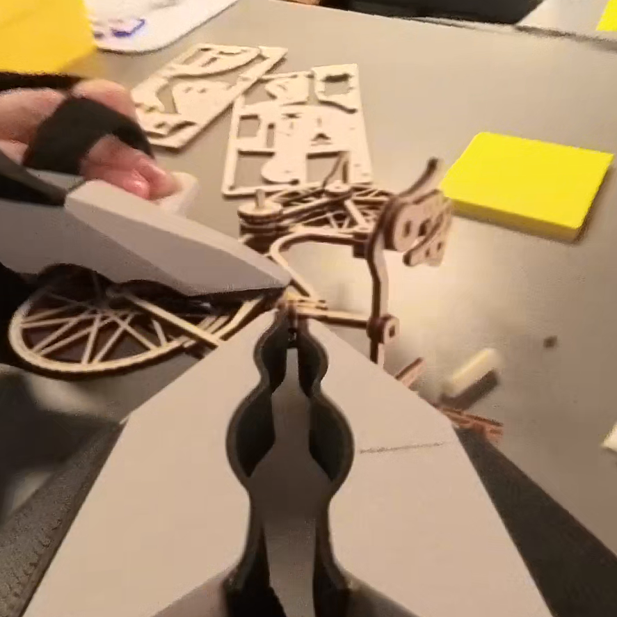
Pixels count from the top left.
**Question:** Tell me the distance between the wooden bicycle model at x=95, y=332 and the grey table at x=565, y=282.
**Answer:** 221 millimetres

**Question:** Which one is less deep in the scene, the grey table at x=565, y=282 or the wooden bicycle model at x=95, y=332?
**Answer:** the wooden bicycle model

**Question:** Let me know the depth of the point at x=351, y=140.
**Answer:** 385 millimetres

